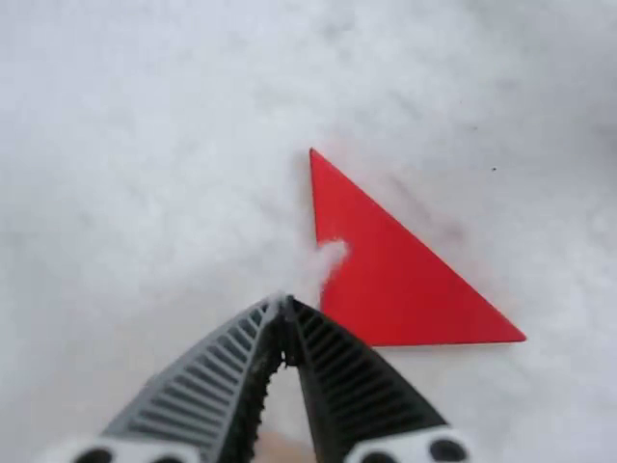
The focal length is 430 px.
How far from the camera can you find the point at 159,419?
0.08 meters

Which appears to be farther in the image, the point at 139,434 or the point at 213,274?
the point at 213,274

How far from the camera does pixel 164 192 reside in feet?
0.50

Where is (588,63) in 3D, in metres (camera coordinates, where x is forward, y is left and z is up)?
(0.134, -0.086, 0.052)

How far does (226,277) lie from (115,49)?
8.5cm

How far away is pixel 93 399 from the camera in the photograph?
0.16 m

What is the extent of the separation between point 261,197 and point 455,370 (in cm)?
9.0

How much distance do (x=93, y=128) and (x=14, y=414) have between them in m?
0.11

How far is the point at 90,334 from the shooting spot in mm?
160

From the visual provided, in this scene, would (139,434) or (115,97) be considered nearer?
(139,434)

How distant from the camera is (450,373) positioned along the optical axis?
151 millimetres

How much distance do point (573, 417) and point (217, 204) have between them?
0.468 feet

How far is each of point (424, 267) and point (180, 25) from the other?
114 millimetres

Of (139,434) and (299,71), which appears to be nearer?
(139,434)

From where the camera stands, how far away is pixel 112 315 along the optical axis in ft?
0.52

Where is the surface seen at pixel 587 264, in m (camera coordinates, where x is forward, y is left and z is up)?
(0.143, -0.091, -0.010)

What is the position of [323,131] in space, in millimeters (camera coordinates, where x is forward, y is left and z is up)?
(144, -5, 34)

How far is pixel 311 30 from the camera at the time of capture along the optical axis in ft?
0.46

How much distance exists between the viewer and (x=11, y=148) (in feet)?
0.51

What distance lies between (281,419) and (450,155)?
4.31 inches

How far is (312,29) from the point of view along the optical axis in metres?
0.14
